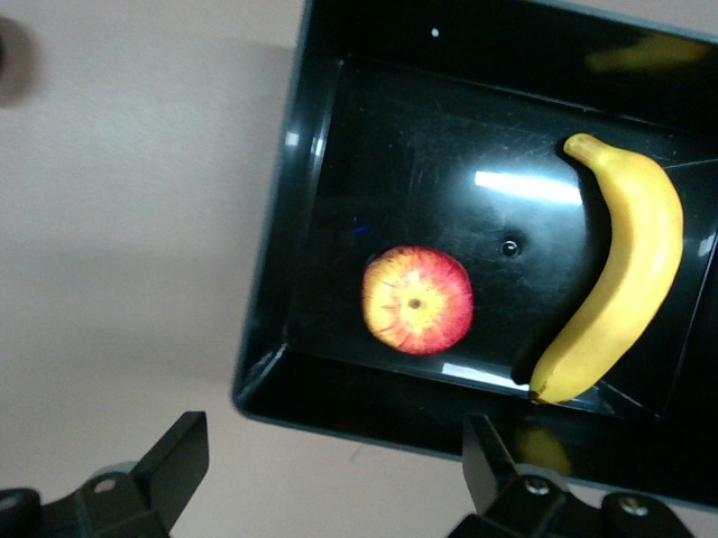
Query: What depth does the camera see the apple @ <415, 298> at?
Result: approximately 25.8 cm
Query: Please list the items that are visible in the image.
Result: Apple, banana, black tray, gripper fingers
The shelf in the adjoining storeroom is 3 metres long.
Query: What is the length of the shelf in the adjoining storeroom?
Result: The shelf is 3 metres long.
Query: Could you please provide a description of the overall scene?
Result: A red and yellow apple and a yellow banana lie apart in a glossy black tray, which rests on a pale surface. Two black gripper fingers are visible along the lower edge of the image. Bright light is reflected in the base of the tray.
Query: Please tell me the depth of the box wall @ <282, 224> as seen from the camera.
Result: approximately 24.9 cm
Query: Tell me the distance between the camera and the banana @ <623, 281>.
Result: approximately 28.7 cm
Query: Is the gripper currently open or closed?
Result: The gripper is open.
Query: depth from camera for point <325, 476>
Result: approximately 34.4 cm
